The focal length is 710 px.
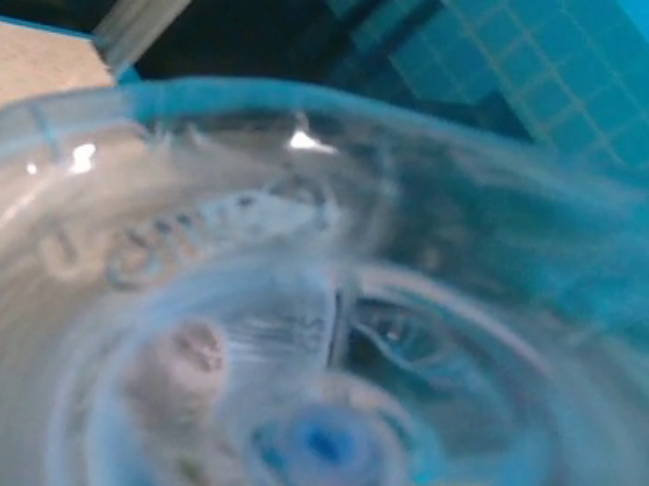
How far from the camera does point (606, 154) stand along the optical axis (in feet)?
2.06

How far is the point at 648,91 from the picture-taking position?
612 millimetres

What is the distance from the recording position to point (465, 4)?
66.4 cm

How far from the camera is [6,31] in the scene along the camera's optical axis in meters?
0.64

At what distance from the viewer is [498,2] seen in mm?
653

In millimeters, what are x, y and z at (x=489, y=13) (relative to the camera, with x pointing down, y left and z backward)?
(-200, -142, -657)

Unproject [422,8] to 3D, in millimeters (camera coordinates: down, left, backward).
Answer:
(-214, -87, -679)

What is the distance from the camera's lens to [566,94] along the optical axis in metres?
0.64

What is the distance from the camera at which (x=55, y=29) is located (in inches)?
28.44

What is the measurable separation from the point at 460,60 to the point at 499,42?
0.120ft

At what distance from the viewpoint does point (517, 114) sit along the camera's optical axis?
25.77 inches

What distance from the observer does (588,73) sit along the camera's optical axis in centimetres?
62.9

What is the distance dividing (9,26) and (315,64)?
0.30m

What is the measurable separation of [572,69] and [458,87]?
95 millimetres

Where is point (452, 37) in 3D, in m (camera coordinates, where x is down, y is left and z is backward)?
(-0.185, -0.114, -0.671)
